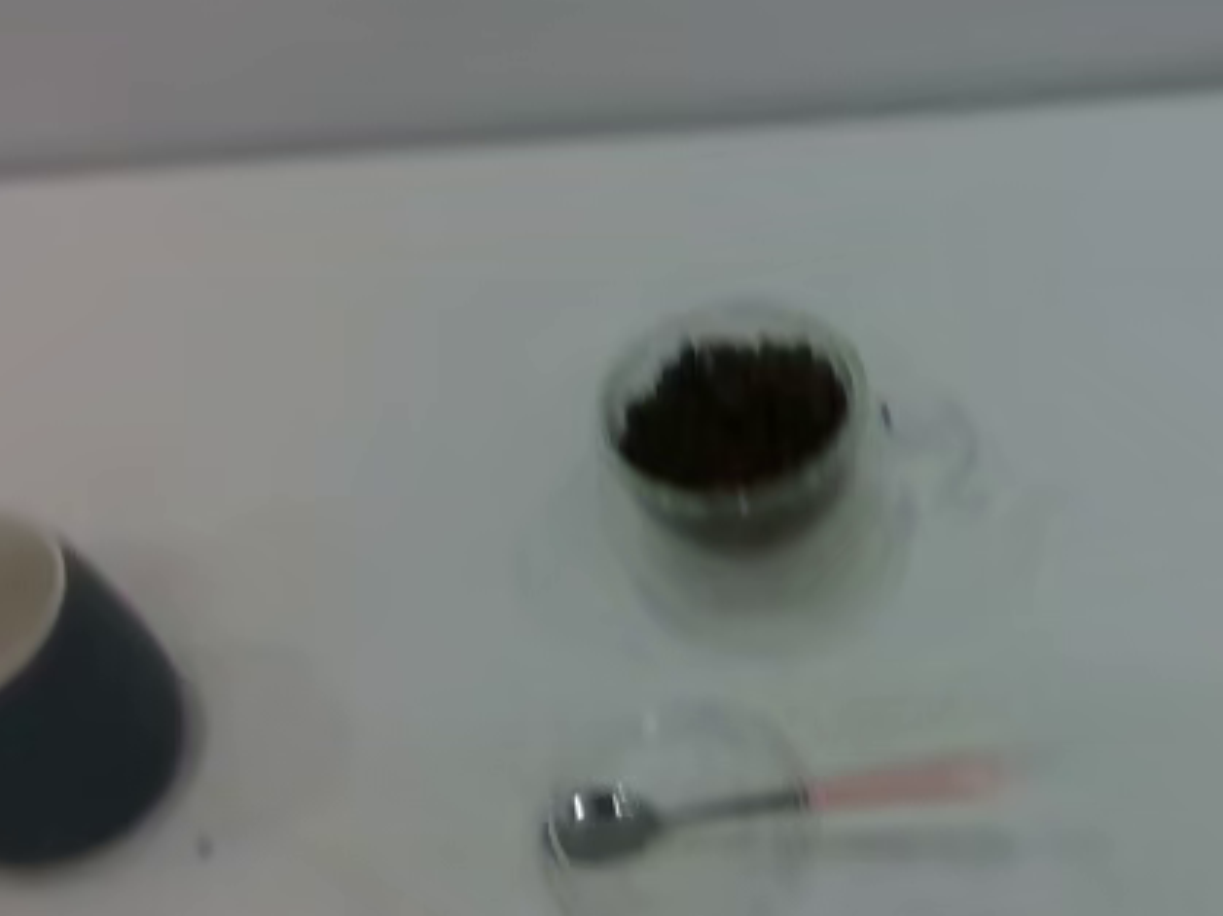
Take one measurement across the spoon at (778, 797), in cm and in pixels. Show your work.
Actual span ≈ 14.4 cm
Edge pixels: (547, 831), (995, 767)
Span in pixels = √((995 - 547)² + (831 - 767)²) = 453 px
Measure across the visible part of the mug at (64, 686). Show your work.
Actual span ≈ 10.2 cm
Edge pixels: (64, 544), (64, 859)
Span in pixels = 859 - 544 = 315 px
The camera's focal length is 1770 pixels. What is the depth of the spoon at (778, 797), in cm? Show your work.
Depth = focal length × actual span / span in pixels = 1770 × 14.4 / 453 = 56.3 cm
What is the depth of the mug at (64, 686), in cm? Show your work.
Depth = focal length × actual span / span in pixels = 1770 × 10.2 / 315 = 57.3 cm
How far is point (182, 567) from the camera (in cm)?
64.1
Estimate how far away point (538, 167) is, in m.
0.750
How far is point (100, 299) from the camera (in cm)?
72.5
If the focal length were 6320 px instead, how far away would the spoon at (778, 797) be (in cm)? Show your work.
Depth = focal length × actual span / span in pixels = 6320 × 14.4 / 453 = 200.9 cm
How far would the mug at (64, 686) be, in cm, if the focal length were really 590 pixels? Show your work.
Depth = focal length × actual span / span in pixels = 590 × 10.2 / 315 = 19.1 cm
